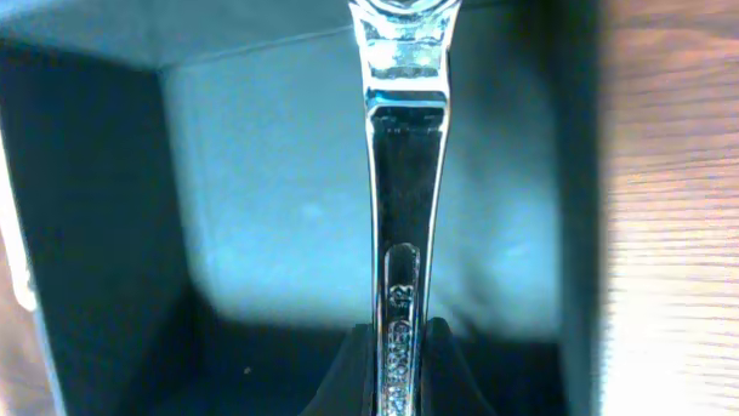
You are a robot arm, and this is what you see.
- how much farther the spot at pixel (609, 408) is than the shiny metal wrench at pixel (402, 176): 10.3 centimetres
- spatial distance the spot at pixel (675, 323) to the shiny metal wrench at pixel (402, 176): 15.7 centimetres
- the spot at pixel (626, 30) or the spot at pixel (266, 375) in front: The spot at pixel (626, 30)
